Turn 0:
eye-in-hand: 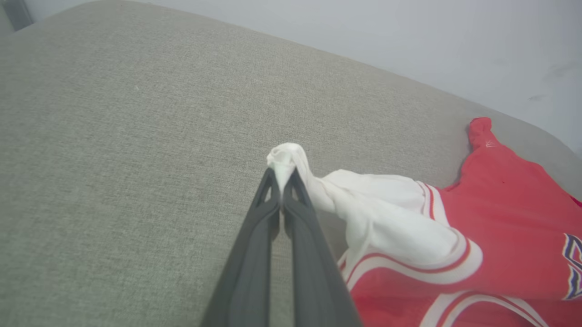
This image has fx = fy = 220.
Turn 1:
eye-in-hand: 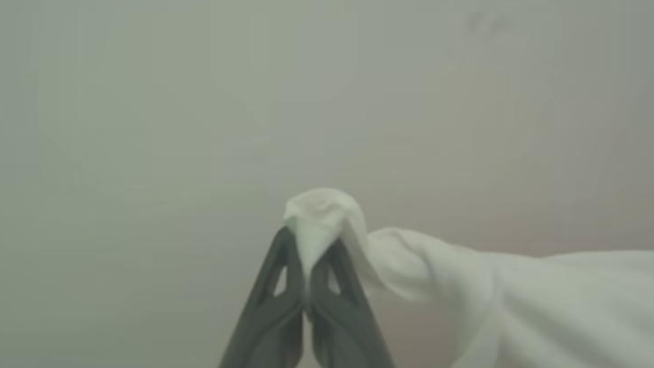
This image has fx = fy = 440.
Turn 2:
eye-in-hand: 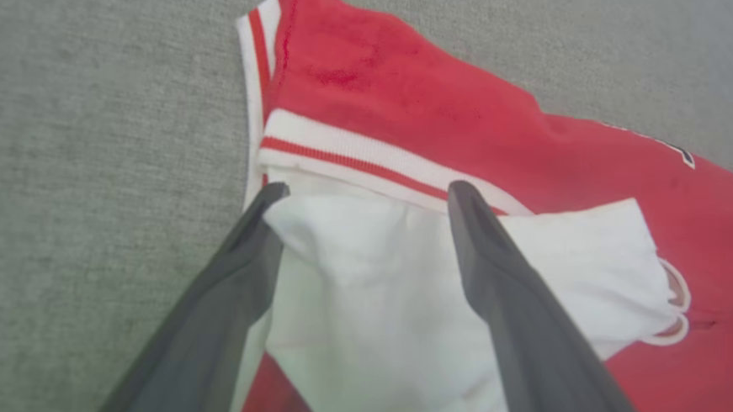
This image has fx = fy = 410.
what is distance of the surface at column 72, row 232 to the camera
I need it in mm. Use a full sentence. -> The distance between the lens and the surface at column 72, row 232 is 110 mm.
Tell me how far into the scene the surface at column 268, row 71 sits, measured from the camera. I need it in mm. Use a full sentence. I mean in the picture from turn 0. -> Looking through the camera, the surface at column 268, row 71 is about 295 mm away.
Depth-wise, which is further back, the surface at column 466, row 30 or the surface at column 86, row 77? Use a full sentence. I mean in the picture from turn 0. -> When the surface at column 466, row 30 and the surface at column 86, row 77 are compared by camera distance, the farther is the surface at column 466, row 30.
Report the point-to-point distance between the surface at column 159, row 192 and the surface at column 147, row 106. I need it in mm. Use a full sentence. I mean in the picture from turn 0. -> distance from the surface at column 159, row 192 to the surface at column 147, row 106 is roughly 92 mm
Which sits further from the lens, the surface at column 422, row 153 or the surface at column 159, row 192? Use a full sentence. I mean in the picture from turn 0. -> Of the surface at column 159, row 192 and the surface at column 422, row 153, the more distant from the viewpoint is the surface at column 422, row 153.
